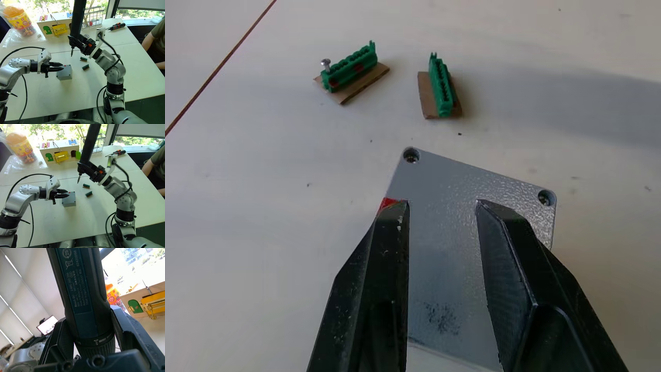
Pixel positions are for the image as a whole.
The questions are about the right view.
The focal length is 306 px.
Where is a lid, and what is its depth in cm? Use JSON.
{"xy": [444, 186], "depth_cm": 12.8}
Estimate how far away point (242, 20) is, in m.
0.242
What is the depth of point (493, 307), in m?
0.084
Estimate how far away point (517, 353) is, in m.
0.065
